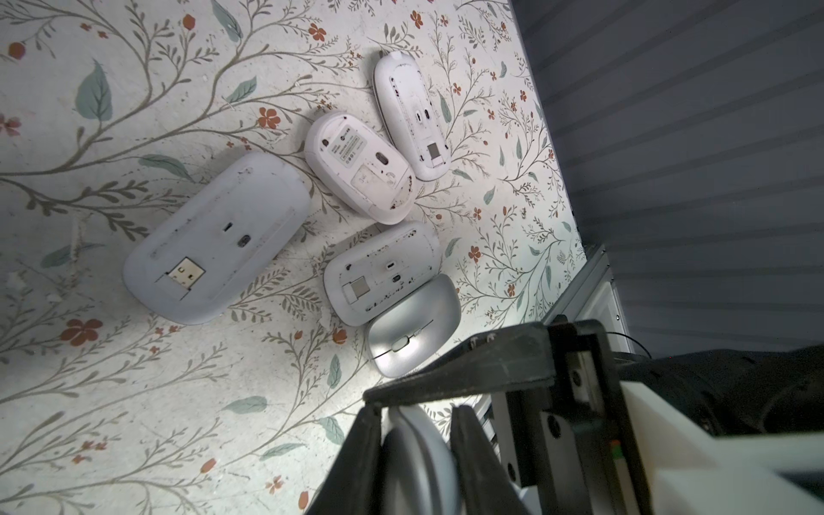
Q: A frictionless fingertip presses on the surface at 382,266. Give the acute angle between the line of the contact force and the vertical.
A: 4°
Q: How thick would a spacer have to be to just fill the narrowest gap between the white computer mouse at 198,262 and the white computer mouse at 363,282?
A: 0.03 metres
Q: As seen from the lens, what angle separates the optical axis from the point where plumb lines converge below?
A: 37°
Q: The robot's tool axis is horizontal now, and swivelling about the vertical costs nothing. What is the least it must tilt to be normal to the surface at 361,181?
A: 80°
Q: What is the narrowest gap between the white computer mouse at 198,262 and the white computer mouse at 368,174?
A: 0.02 metres
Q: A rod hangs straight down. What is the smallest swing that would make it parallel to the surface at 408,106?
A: 84°
